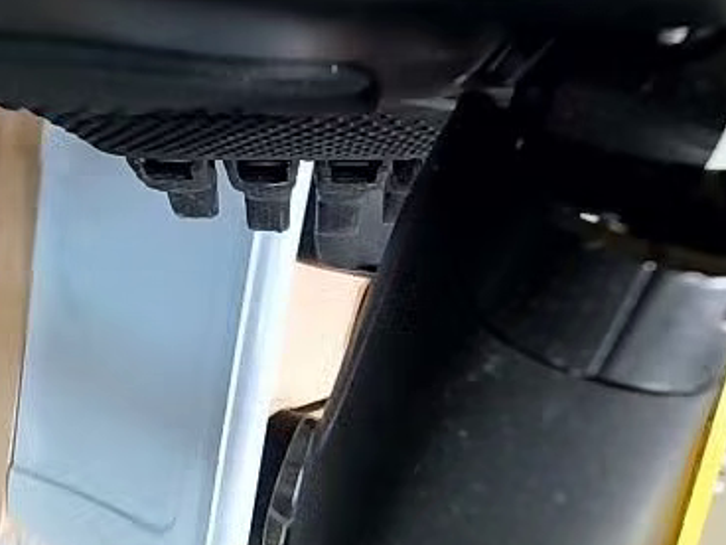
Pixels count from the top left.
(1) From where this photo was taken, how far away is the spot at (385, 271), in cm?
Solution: Around 7.3 cm.
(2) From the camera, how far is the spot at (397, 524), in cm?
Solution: Around 7.2 cm.
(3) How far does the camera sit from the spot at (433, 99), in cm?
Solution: Around 6.8 cm.
